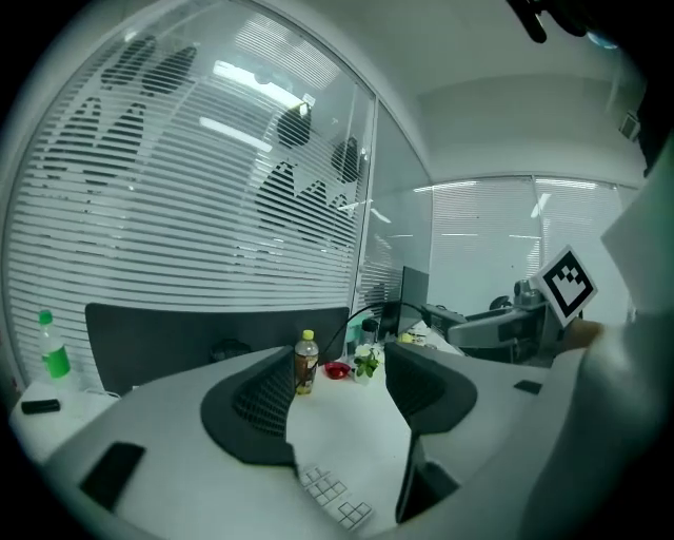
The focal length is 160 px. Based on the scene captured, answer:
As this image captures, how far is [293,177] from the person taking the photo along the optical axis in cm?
50.7

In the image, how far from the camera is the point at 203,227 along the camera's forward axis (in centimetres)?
33.2

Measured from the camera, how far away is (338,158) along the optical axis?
64.0cm

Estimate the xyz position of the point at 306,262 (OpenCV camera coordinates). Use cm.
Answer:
(-11.0, -2.7, 56.5)

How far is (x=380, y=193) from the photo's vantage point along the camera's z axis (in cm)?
82.9

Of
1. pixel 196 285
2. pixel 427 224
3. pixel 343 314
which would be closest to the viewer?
pixel 196 285

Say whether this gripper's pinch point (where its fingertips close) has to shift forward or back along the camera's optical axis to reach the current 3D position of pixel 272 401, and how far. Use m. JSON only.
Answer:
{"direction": "back", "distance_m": 0.048}

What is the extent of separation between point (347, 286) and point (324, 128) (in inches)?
28.41

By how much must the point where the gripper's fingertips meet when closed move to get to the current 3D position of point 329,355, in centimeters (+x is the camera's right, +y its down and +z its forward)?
(-4.2, 28.9, 47.4)

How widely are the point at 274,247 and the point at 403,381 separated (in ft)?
1.603

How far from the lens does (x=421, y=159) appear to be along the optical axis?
4.363 feet

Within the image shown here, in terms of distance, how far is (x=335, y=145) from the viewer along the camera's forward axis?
2.028ft

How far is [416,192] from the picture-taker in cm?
124.5

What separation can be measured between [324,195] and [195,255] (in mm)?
494

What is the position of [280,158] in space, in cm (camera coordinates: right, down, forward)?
(-19.6, -38.2, 46.6)

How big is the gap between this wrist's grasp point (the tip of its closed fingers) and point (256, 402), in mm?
72

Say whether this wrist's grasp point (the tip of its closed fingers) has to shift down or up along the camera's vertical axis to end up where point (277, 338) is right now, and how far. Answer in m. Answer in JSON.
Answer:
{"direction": "down", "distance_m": 0.146}

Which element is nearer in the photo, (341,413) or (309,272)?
(341,413)

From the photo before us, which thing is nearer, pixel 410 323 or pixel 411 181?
pixel 410 323

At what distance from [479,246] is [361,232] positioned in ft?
4.640

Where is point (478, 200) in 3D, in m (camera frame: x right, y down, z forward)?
(1.484, -0.723, 1.274)

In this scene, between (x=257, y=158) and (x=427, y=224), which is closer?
(x=257, y=158)

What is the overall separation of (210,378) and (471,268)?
1873mm

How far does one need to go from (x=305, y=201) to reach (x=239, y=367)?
1.892ft

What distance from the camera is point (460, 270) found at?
138.5 centimetres

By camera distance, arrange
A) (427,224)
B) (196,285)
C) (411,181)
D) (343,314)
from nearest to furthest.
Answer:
(196,285) → (343,314) → (411,181) → (427,224)

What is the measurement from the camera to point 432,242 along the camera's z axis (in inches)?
64.27
